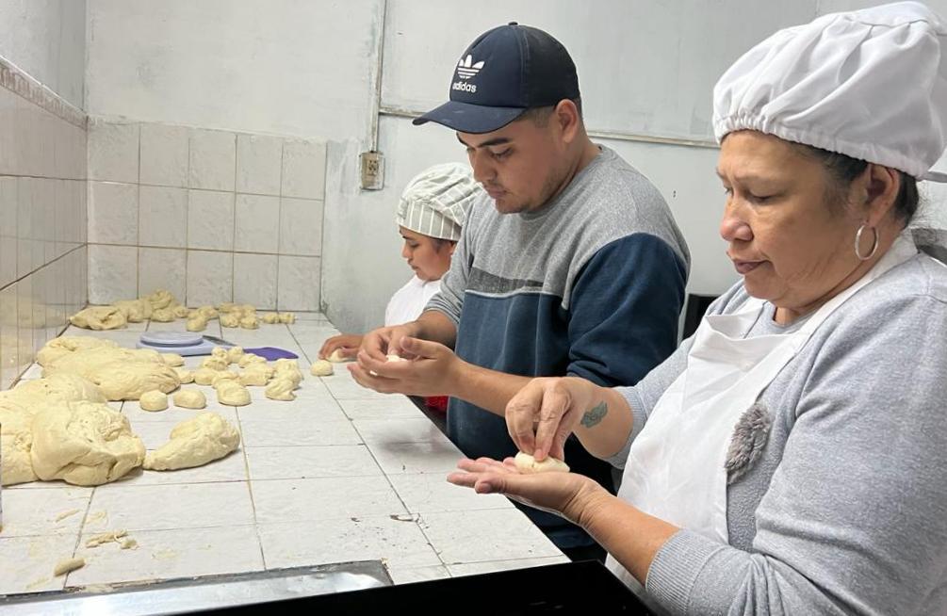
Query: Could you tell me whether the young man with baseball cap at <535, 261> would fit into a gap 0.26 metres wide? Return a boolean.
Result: false
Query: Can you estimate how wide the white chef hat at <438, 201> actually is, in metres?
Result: 0.21 metres
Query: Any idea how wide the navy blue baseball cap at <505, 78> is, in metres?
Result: 0.15 metres
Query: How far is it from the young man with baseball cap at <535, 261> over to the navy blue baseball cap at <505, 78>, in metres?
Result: 0.32 metres
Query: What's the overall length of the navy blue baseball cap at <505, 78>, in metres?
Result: 0.29 metres
